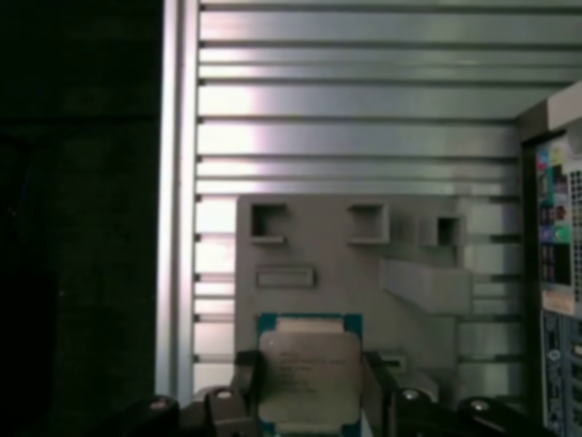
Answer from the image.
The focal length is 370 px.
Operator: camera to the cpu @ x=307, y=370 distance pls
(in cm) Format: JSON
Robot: {"estimate_cm": 15.1}
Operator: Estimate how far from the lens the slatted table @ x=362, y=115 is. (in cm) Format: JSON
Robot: {"estimate_cm": 37.7}
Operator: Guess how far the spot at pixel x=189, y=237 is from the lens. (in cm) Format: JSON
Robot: {"estimate_cm": 36.8}
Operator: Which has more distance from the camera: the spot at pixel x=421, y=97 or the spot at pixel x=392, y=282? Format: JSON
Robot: {"estimate": "spot at pixel x=421, y=97"}
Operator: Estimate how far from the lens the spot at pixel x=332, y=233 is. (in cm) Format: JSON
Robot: {"estimate_cm": 36.4}
